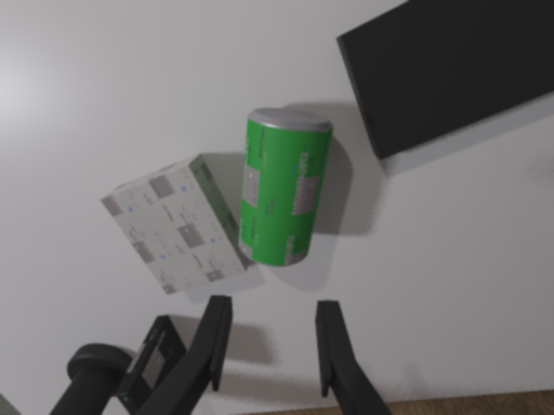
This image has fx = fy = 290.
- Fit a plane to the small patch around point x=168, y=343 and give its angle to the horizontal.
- 90 deg
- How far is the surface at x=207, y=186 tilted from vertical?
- 1 deg
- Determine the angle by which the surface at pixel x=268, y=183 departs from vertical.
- 71 deg
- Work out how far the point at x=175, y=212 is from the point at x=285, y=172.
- 114 mm
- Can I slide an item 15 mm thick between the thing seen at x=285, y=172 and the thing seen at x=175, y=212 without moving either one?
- Nope
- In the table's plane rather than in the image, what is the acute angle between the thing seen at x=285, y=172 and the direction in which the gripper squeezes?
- 85 deg
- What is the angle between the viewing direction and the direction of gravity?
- 26 deg
